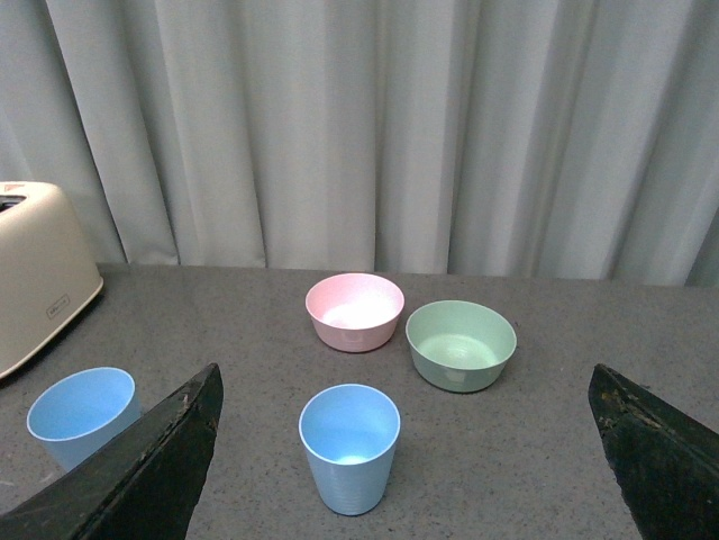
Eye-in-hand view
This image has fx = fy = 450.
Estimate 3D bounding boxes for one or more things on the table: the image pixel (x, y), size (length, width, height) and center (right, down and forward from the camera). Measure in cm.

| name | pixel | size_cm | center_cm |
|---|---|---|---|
| blue cup | [348, 433] | [7.7, 7.5, 8.1] | [-0.9, 15.1, 36.2] |

